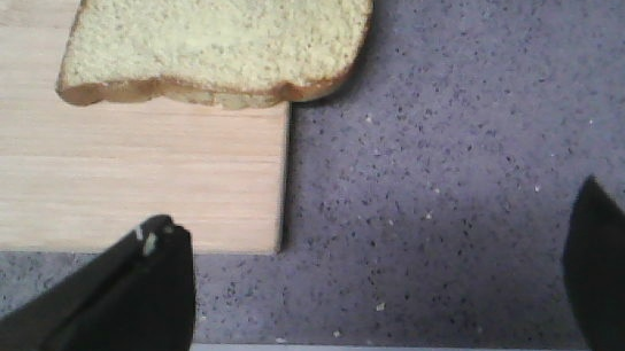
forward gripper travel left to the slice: 0.183m.
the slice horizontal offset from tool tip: Left: 0.073m.
